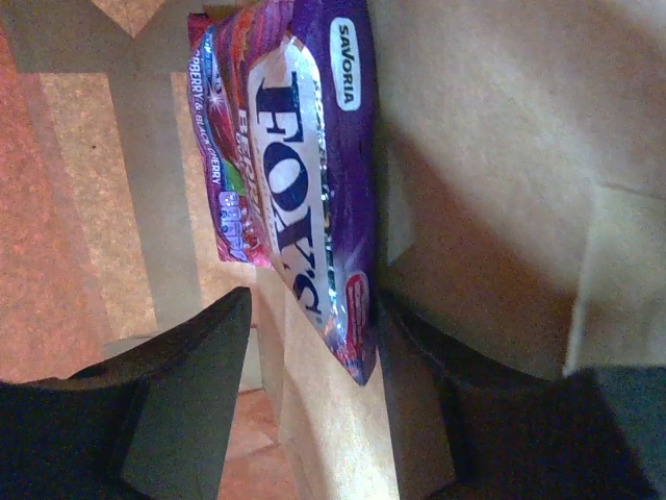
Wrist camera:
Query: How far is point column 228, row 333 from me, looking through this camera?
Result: About 11.5 centimeters from the camera.
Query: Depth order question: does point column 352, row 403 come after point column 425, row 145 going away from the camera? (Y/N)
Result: Y
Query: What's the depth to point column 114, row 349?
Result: Approximately 27.8 centimeters.
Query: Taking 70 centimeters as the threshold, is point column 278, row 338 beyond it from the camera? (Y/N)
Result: N
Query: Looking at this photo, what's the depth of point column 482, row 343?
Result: Close to 10.6 centimeters.
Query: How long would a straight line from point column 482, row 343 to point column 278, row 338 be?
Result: It comes to 19.2 centimeters.
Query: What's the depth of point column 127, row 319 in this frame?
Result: Somewhere near 27.5 centimeters.
